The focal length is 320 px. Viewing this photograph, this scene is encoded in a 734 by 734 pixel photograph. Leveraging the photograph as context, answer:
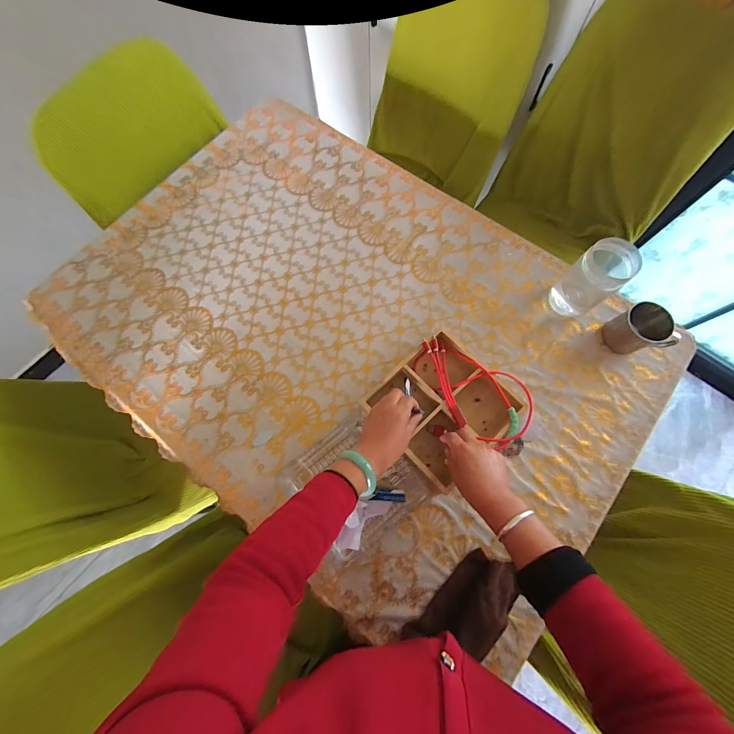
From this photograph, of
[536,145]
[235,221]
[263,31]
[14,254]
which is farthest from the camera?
[14,254]

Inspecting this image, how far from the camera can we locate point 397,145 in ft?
3.605

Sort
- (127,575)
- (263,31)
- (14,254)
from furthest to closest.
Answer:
(14,254), (263,31), (127,575)

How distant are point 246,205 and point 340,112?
4.323ft

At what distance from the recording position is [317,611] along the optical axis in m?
0.748

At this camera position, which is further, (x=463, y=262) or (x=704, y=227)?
(x=704, y=227)

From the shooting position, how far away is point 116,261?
0.699 metres

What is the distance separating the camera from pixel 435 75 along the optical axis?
2.864ft

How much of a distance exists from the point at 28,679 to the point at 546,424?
0.806 meters

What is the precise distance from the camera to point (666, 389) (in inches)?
22.88

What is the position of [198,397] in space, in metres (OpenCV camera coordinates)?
(-0.309, 0.057, 0.591)

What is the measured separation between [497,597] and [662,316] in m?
0.527

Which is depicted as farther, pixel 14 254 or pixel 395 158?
pixel 14 254

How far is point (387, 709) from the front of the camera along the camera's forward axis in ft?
0.688

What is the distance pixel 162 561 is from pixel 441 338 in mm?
692

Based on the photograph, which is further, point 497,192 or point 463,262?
point 497,192

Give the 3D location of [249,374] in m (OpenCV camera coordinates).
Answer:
(-0.219, 0.013, 0.602)

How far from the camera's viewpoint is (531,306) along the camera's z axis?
0.631 meters

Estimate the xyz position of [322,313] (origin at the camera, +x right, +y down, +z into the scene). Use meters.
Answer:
(-0.088, -0.106, 0.638)

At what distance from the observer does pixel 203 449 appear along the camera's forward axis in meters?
0.562

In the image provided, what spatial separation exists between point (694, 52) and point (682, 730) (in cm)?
104.9

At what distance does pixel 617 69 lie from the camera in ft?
2.373

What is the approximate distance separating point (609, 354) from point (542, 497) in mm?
300
